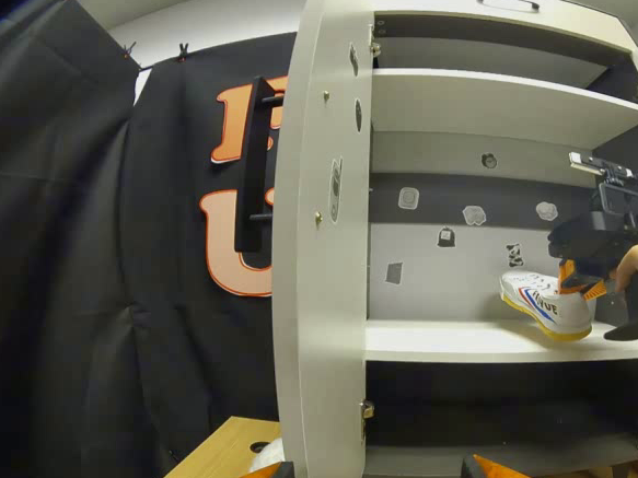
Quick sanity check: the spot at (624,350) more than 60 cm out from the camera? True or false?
False.
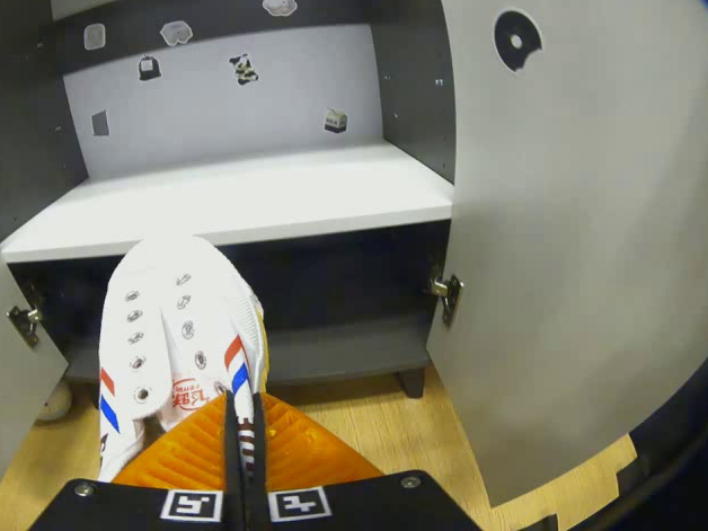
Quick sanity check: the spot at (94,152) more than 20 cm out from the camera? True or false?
True.
